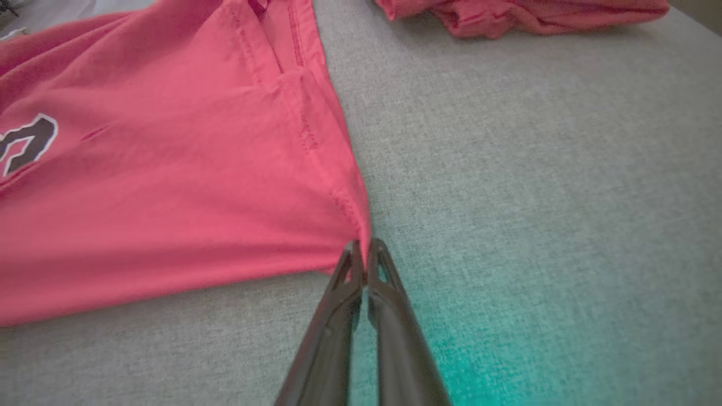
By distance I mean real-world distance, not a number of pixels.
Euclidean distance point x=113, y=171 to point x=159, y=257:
5.3 cm.
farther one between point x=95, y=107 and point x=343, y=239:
Point x=95, y=107.
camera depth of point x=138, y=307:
10.7 cm.
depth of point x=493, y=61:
14.3 cm.
